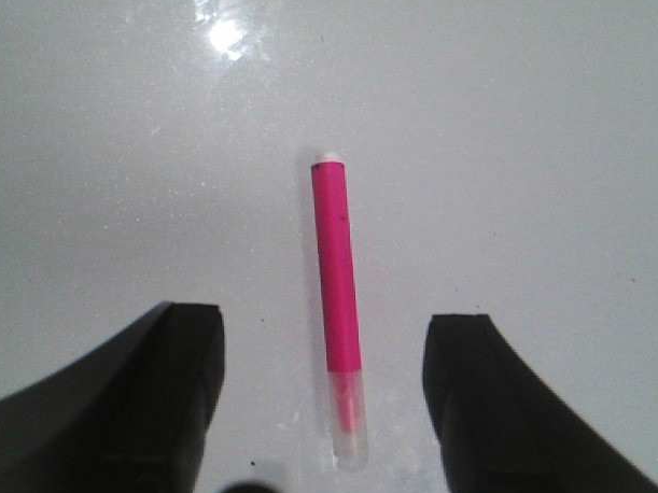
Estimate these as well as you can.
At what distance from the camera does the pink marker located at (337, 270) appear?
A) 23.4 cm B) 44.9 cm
A
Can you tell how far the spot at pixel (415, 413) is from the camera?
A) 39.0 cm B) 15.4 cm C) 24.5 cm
C
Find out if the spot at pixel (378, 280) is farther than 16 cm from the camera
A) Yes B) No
A
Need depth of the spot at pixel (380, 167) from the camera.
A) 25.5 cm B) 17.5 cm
A
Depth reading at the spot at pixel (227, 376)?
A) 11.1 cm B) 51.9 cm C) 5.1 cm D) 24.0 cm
D
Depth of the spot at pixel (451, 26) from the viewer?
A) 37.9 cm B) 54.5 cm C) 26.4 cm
C
